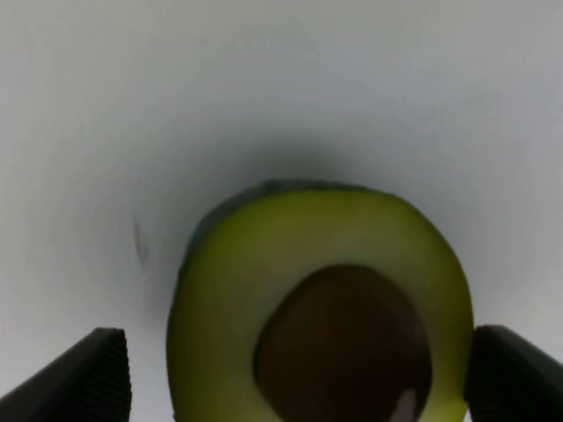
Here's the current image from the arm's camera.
What's the range from the camera to the surface at (41,127) in metres?
0.133 m
How far away does the surface at (174,236) sit from the point where this was shot in metres?
0.144 m
How far from the surface at (411,194) is the surface at (203,173) in metres?
0.056 m
What's the spatial distance between the surface at (41,127) and the surface at (174,236) in metres?
0.042 m
Does the surface at (186,228) lie beyond 0.3 m of the camera?
no
